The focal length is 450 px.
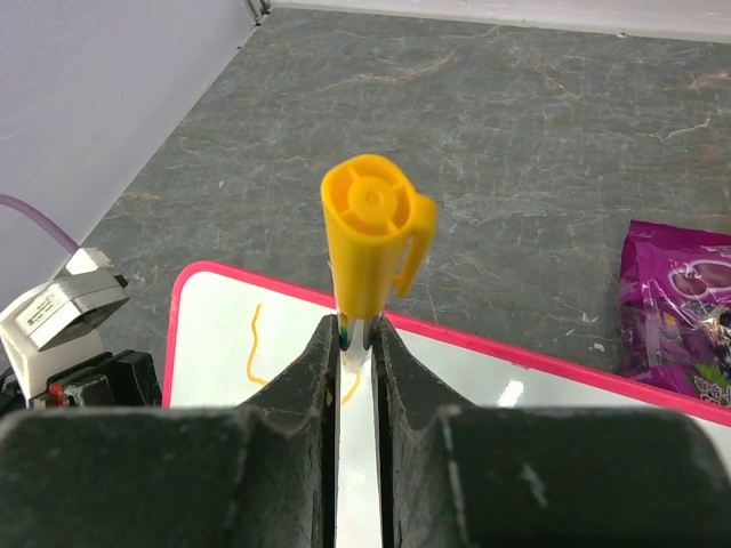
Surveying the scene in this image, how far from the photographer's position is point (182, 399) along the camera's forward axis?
0.861 feet

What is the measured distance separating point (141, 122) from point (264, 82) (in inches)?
8.19

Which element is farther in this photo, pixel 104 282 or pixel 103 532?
pixel 104 282

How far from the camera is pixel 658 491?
31 millimetres

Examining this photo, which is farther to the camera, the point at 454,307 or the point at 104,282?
the point at 454,307

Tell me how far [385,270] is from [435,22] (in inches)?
24.25

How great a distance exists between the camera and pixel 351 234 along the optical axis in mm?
63

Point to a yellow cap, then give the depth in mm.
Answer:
(368, 234), 64 mm

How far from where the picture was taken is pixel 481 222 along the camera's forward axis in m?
0.427

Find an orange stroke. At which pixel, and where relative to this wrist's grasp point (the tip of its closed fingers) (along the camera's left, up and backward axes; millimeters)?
[255, 346], offset (55, -20, -89)

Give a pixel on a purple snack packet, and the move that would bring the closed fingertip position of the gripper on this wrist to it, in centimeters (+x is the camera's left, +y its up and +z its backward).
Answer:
(685, 309), offset (-21.0, -0.5, -13.5)

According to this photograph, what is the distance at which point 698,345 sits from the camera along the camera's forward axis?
0.919 ft

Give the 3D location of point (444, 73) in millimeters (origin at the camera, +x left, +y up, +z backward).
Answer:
(-98, 242, -534)

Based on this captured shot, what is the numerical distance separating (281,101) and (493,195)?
32.9 cm

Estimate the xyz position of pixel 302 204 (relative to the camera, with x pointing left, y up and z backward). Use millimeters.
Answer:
(69, 78, -503)

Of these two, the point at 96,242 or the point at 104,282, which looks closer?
the point at 104,282

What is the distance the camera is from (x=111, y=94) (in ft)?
2.057

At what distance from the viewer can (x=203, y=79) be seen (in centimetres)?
71.0

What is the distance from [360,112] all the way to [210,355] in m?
0.391

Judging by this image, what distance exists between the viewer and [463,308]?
1.286ft
